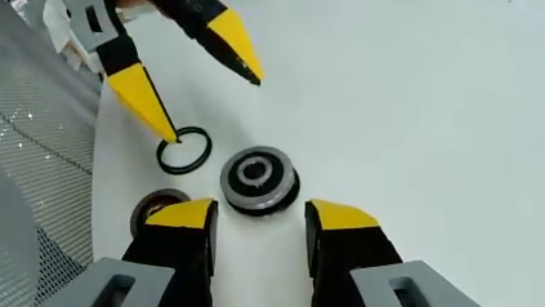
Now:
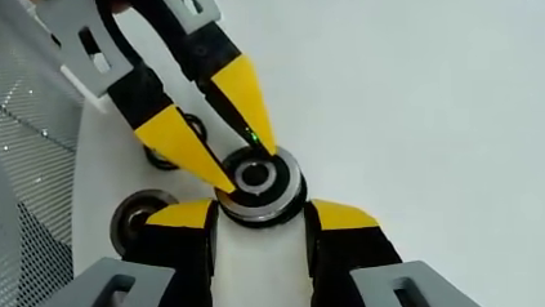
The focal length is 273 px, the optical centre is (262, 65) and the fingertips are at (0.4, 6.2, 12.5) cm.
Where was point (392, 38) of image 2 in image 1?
[379, 49]
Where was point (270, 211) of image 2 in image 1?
[268, 200]
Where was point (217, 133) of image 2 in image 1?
[221, 142]
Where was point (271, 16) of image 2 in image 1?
[267, 35]
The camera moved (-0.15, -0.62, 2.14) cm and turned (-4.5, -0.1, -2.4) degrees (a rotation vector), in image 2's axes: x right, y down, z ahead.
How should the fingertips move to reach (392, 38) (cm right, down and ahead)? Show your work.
Same point in image 1: (379, 49)
Lens distortion: too large to triangulate
Depth by eye ≈ 23.1 cm
Right of the camera ≈ 12.0 cm
Down from the camera ≈ -2.6 cm
Offset = (right, down, depth) - fingertips = (12.0, -2.6, 23.1) - (0.4, 6.2, 12.5) = (11.6, -8.8, 10.6) cm
Between the fingers? no
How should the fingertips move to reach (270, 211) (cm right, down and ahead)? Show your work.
Same point in image 1: (268, 200)
Lens distortion: large, but it mostly cancels out here
Corrected for the turn = (268, 200) rotated by (4.5, 0.1, 2.4) degrees = (263, 174)
Disparity in y = 174 - 211 = -37 px
Pixels from centre = 174 - 65 = 109 px
Depth = (focal length × move down - pixels from centre × move ahead) / disparity = (273 × (-0.62) - 109 × 2.14) / (-37) = (-169.26 - 233.26) / (-37) = -402.52 / (-37) = 10.9 cm
Right of the camera ≈ 0.4 cm
Down from the camera ≈ 6.5 cm
Offset = (right, down, depth) - fingertips = (0.4, 6.5, 10.9) - (0.4, 6.2, 12.5) = (0.0, 0.3, -1.6) cm
Between the fingers? yes
